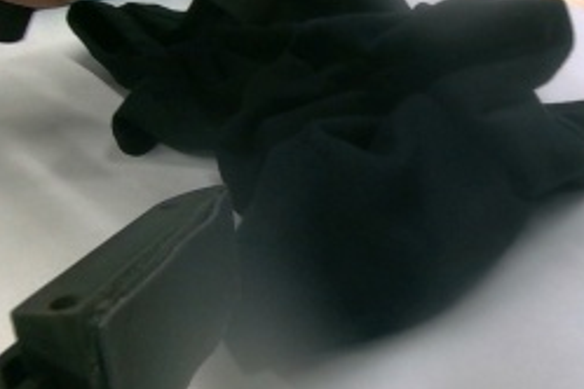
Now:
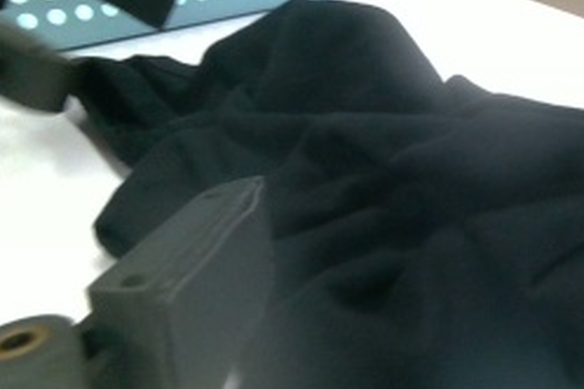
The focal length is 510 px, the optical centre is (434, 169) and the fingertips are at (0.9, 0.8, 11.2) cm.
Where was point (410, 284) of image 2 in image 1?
[386, 129]
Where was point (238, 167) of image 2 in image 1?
[233, 72]
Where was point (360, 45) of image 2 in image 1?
out of view
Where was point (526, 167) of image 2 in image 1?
[472, 40]
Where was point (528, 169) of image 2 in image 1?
[474, 42]
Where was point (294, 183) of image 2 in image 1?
[285, 75]
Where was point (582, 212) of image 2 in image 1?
[520, 68]
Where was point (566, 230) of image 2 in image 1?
[508, 81]
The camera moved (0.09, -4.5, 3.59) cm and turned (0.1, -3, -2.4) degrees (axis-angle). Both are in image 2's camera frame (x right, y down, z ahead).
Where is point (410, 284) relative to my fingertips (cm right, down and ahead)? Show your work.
Match in image 1: (386, 129)
Lens distortion: small
Without the rotation = (386, 129) rotated by (-0.1, 3, 2.4) degrees = (415, 129)
Shift in y = 129 - 284 = -155 px
Pixels from centre = 129 - 169 = -40 px
Depth = (focal length * move down - pixels from centre * move ahead) / shift = (510 * (-4.5) - (-40) * 3.59) / (-155) = (-2295 - (-143.6)) / (-155) = -2151.4 / (-155) = 13.9 cm
Right of the camera = (x - centre x) * depth / focal length = (410 - 434) * 13.9 / 510 = -0.7 cm
Down from the camera = (y - centre y) * depth / focal length = (284 - 169) * 13.9 / 510 = 3.1 cm
Offset = (right, down, depth) - fingertips = (-0.7, 3.1, 13.9) - (0.9, 0.8, 11.2) = (-1.6, 2.3, 2.7) cm
Between the fingers? no
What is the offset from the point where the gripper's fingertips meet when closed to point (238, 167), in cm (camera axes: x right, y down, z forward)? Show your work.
Match in image 1: (233, 72)
Lens distortion: small
Without the rotation = (233, 72) rotated by (-0.1, 3, 2.4) degrees = (267, 67)
Shift in y = 67 - 167 = -100 px
Pixels from centre = 67 - 169 = -102 px
Depth = (focal length * move down - pixels from centre * move ahead) / shift = (510 * (-4.5) - (-102) * 3.59) / (-100) = (-2295 - (-366.18)) / (-100) = -1928.82 / (-100) = 19.3 cm
Right of the camera = (x - centre x) * depth / focal length = (238 - 434) * 19.3 / 510 = -7.4 cm
Down from the camera = (y - centre y) * depth / focal length = (167 - 169) * 19.3 / 510 = -0.1 cm
Offset = (right, down, depth) - fingertips = (-7.4, -0.1, 19.3) - (0.9, 0.8, 11.2) = (-8.3, -0.9, 8.1) cm
Between the fingers? no
